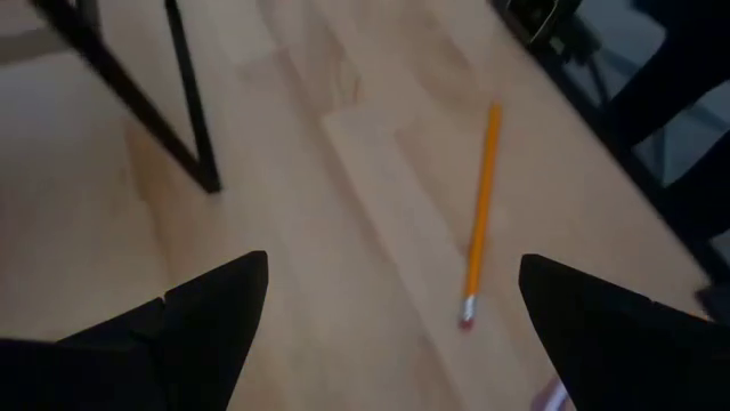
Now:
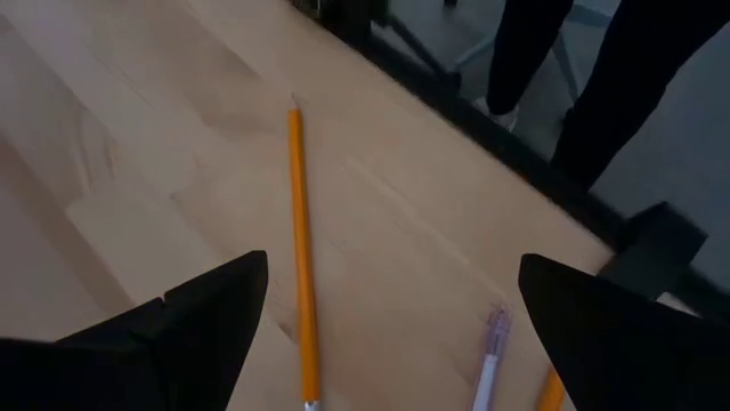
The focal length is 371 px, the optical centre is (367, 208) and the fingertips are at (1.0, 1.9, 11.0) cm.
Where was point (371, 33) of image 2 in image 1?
[562, 67]
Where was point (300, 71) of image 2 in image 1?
[504, 78]
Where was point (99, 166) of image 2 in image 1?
[348, 93]
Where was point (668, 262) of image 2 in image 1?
out of view
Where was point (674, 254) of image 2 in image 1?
out of view
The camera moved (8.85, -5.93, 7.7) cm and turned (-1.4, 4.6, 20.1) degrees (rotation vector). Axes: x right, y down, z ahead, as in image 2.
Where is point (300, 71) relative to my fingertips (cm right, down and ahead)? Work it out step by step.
In image 1: (504, 78)
Lens distortion: small
Without the rotation = (504, 78) rotated by (1.4, -4.6, -20.1) degrees = (419, 37)
Disparity in x = 419 - 300 = 119 px
Pixels from centre = 419 - 367 = 52 px
Depth = (focal length * move right - pixels from centre * move ahead) / disparity = (371 * 8.85 - 52 * 7.7) / 119 = (3283.35 - 400.4) / 119 = 2882.95 / 119 = 24.2 cm
Right of the camera = (x - centre x) * depth / focal length = (300 - 367) * 24.2 / 371 = -4.4 cm
Down from the camera = (y - centre y) * depth / focal length = (71 - 208) * 24.2 / 371 = -8.9 cm
Offset = (right, down, depth) - fingertips = (-4.4, -8.9, 24.2) - (1.0, 1.9, 11.0) = (-5.4, -10.8, 13.2) cm
If I closed now, would that point be between the fingertips? no
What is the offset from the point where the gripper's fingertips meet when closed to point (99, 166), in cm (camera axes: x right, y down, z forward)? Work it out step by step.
In image 1: (348, 93)
Lens distortion: small
Without the rotation = (348, 93) rotated by (1.4, -4.6, -20.1) degrees = (277, 101)
Disparity in x = 277 - 99 = 178 px
Pixels from centre = 277 - 367 = -90 px
Depth = (focal length * move right - pixels from centre * move ahead) / disparity = (371 * 8.85 - (-90) * 7.7) / 178 = (3283.35 - (-693)) / 178 = 3976.35 / 178 = 22.3 cm
Right of the camera ≈ -16.3 cm
Down from the camera ≈ -2.6 cm
Offset = (right, down, depth) - fingertips = (-16.3, -2.6, 22.3) - (1.0, 1.9, 11.0) = (-17.3, -4.5, 11.3) cm
If I closed now, would that point be between the fingertips? no
